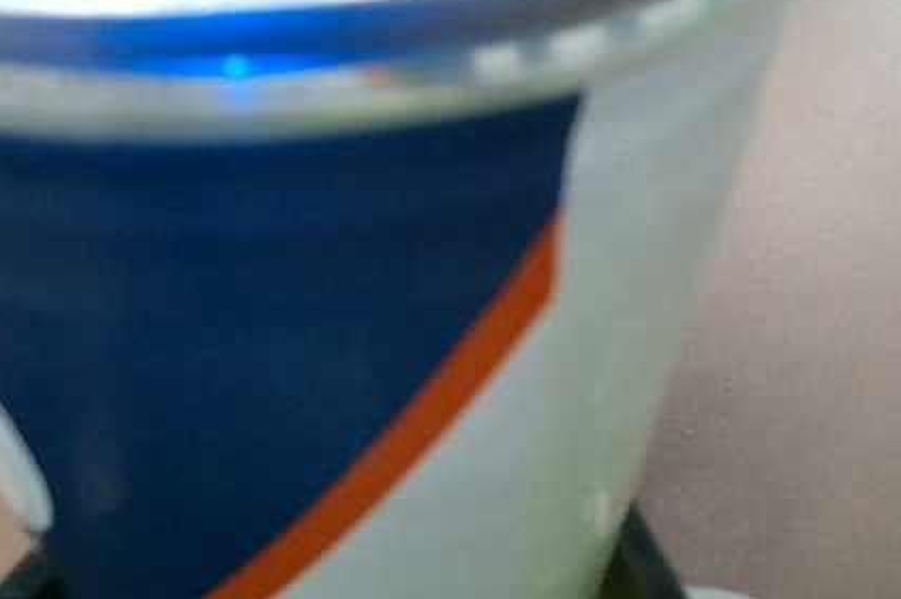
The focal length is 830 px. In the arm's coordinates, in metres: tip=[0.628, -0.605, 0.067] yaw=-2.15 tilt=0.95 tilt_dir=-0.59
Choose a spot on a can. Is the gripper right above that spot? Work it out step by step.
Can: at (279, 313)
Spot straight below the gripper: (361, 547)
Error right in the picture ≈ -0.005 m
Error up in the picture ≈ -0.015 m (measured in the arm's xy plane; from this camera angle, the point appears above the landing spot)
Picture right, in the arm's axes = (cos(yaw), sin(yaw)) = (cos(-2.15), sin(-2.15)) = (-0.547, -0.837)
Picture up, in the arm's axes = (-sin(yaw), cos(yaw)) = (0.837, -0.547)
Move = error right × picture right + error up × picture up = -0.005 × (-0.547, -0.837) + (-0.015) × (0.837, -0.547) = (-0.010, 0.012) m
Target = tip + move = (0.628, -0.605) + (-0.010, 0.012) = (0.618, -0.593) m
Length of the move = √((-0.010)² + 0.012²) = 0.016 m
Lined up (within 0.02 m)? 0.016 < 0.02, so yes
